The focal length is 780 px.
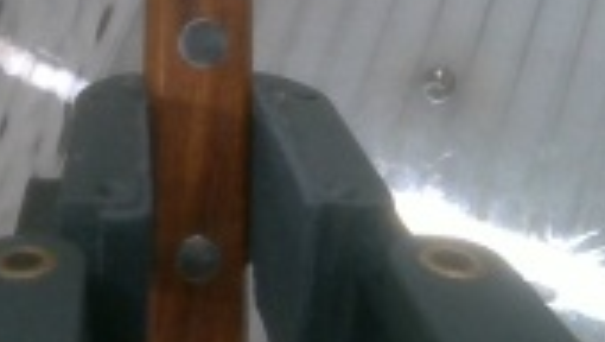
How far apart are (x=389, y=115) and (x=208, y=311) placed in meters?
0.11

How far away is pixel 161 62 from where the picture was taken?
8.1 centimetres

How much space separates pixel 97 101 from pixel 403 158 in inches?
4.25

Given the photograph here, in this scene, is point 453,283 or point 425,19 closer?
point 453,283

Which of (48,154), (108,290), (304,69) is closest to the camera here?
(108,290)

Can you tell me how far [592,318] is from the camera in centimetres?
17.8

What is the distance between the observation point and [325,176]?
0.07 meters

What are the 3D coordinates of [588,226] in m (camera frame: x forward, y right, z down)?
(0.182, 0.058, 0.011)

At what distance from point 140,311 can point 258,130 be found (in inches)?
0.97

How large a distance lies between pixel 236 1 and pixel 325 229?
0.03 metres

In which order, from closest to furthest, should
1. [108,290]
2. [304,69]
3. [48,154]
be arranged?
1. [108,290]
2. [48,154]
3. [304,69]

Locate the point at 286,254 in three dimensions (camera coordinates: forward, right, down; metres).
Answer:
(0.078, -0.002, 0.008)

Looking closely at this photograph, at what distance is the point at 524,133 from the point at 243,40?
0.384ft

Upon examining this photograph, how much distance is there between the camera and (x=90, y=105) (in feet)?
0.28

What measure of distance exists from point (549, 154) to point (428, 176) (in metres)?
0.03

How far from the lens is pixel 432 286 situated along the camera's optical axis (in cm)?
6.9

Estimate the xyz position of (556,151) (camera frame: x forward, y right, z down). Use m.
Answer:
(0.186, 0.054, -0.005)

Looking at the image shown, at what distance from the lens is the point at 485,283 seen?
0.07 meters

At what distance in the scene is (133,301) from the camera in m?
0.07

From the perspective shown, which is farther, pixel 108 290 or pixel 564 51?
pixel 564 51

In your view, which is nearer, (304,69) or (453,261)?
(453,261)

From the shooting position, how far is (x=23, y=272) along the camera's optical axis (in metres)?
0.06

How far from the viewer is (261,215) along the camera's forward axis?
3.33 inches
